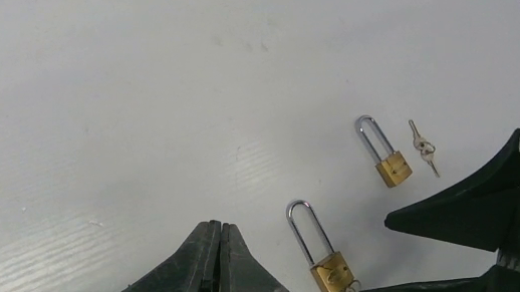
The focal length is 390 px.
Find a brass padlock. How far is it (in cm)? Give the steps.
Pixel: (395, 171)
Edges: (360, 117), (402, 182)
Apparent size = √((402 - 360)² + (182 - 117)²) = 77 px
Actual size ≈ 7.5 cm
Distance from the camera = focal length × actual size / apparent size = 390 × 7.5 / 77 = 38.0 cm
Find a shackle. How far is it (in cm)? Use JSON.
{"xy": [363, 118], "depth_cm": 38.7}
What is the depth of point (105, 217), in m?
0.270
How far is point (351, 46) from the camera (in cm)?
40.9
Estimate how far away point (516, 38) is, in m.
0.545
